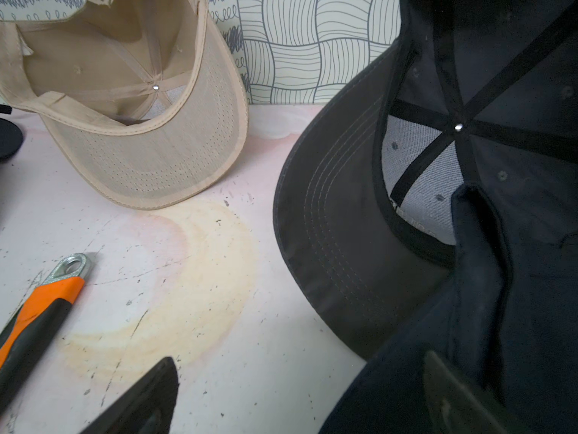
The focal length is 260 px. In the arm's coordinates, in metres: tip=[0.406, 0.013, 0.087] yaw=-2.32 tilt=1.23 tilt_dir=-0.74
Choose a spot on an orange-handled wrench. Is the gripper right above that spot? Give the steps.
Orange-handled wrench: pixel (3, 371)
Where the gripper would land: (299, 409)
Gap right in the image ≈ -0.171 m
Gap up in the image ≈ 0.013 m
Image right, in the arm's axes = (cos(yaw), sin(yaw)) = (cos(-2.32), sin(-2.32)) = (-0.681, -0.732)
Image up, in the arm's axes = (-sin(yaw), cos(yaw)) = (0.732, -0.681)
Move = gap right × image right + gap up × image up = -0.171 × (-0.681, -0.732) + 0.013 × (0.732, -0.681) = (0.126, 0.116) m
Goal = tip + move = (0.406, 0.013) + (0.126, 0.116) = (0.532, 0.129) m
Length of the move = √(0.126² + 0.116²) = 0.171 m
Lined up (within 0.02 m)? 0.171 ≥ 0.02, so no
